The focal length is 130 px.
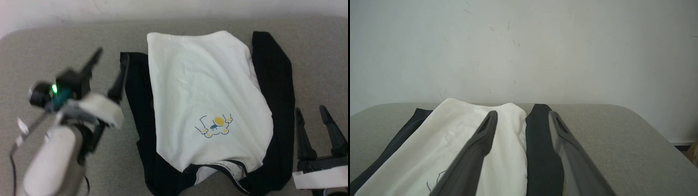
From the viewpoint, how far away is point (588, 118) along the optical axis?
0.396 m

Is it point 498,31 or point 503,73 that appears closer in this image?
point 498,31

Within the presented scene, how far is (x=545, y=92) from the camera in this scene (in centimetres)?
60.8

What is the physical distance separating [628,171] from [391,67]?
96.3cm

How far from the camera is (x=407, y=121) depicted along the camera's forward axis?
1.303 ft

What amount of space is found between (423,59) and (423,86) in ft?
0.468

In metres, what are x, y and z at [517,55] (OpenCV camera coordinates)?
(-0.021, -0.170, 0.540)

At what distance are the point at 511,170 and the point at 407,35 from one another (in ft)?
2.225

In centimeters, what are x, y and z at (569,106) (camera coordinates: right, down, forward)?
(16.3, 3.2, 46.8)

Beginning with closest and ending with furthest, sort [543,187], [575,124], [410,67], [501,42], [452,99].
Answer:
[543,187]
[575,124]
[452,99]
[501,42]
[410,67]

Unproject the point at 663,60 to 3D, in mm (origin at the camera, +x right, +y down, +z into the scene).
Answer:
(543, -145, 490)

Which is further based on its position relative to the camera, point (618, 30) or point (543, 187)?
point (618, 30)

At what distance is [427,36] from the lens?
53.5 centimetres

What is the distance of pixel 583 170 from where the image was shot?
0.061 metres

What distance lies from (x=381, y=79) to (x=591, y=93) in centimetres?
104.2

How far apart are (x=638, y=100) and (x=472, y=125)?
689 mm

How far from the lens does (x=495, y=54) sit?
54.5 centimetres

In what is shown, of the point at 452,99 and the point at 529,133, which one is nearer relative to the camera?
the point at 529,133

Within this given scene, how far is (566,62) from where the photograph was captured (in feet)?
1.755

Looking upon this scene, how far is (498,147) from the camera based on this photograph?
0.291m

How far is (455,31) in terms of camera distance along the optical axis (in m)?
0.516

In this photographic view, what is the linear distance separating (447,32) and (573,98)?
592mm

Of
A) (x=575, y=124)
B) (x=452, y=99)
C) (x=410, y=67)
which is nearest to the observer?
(x=575, y=124)
